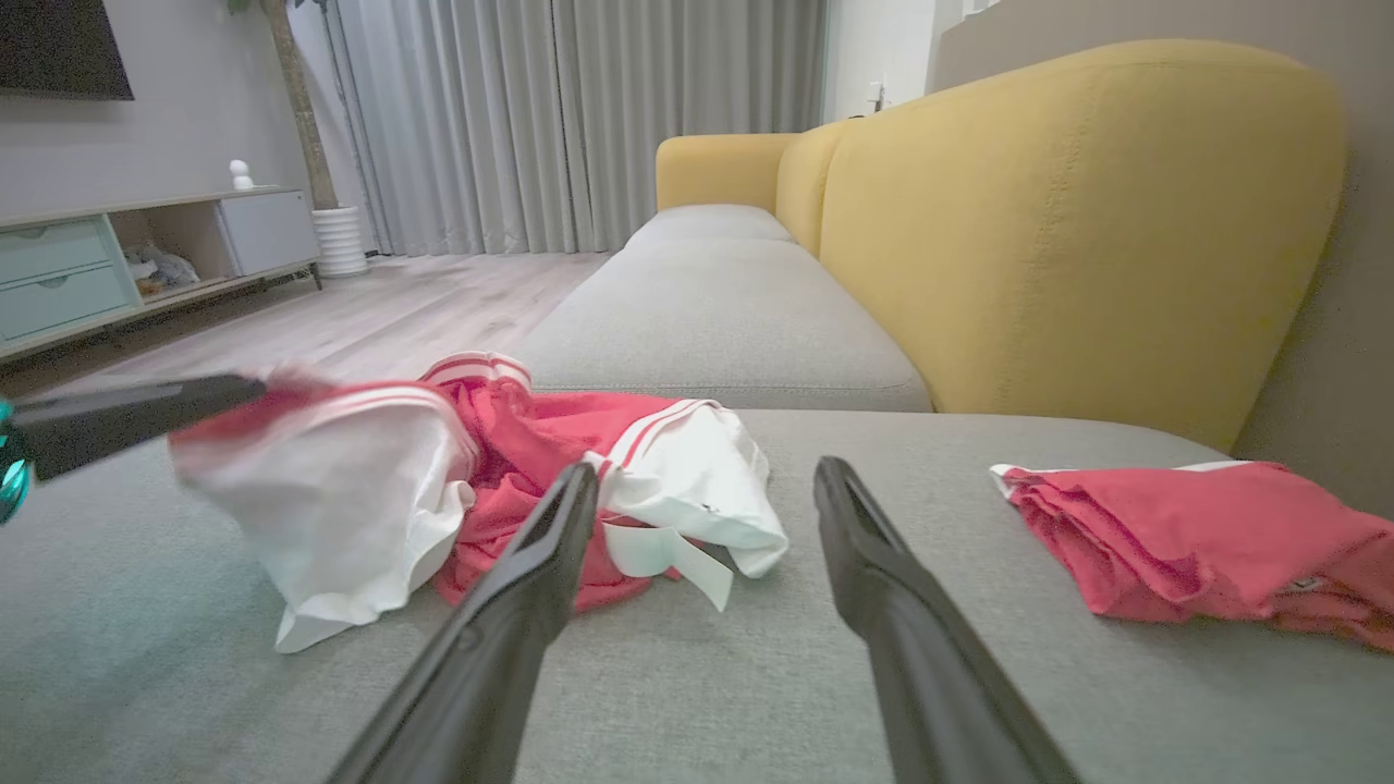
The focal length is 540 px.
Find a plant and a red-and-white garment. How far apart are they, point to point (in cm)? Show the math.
Plant: at (321, 183), depth ≈ 285.6 cm
Red-and-white garment: at (379, 480), depth ≈ 24.6 cm
Gap in the image plane ≈ 235.6 cm
Depth gap = 285.6 - 24.6 = 261.0 cm
Straight-line distance = sqrt(gap in the image plane^2 + depth gap^2) = sqrt(235.6^2 + 261.0^2) = 351.6 cm
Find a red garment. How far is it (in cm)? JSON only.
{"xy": [1232, 542], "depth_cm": 22.8}
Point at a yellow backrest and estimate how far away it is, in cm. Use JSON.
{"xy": [1081, 205], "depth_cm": 47.6}
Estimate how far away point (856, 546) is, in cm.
8.3
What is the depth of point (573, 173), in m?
3.447
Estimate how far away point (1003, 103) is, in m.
0.579
